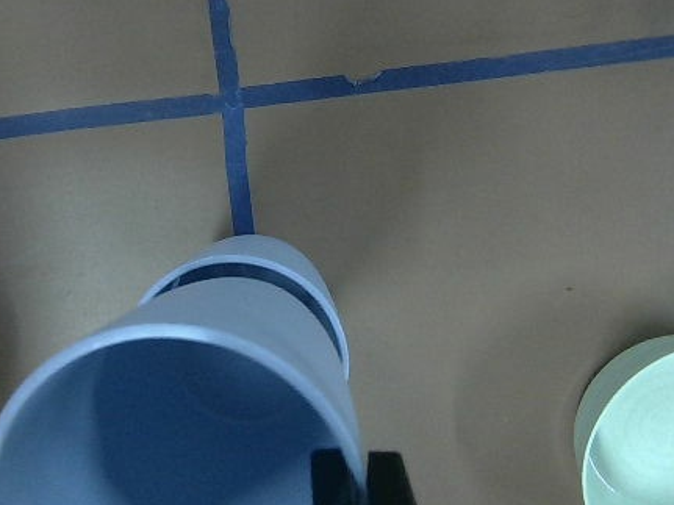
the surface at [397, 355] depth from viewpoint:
36.2cm
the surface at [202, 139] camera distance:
33.8cm
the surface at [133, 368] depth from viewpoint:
21.5cm
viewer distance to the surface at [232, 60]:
33.1cm
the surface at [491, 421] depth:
37.0cm
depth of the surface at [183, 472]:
21.5cm
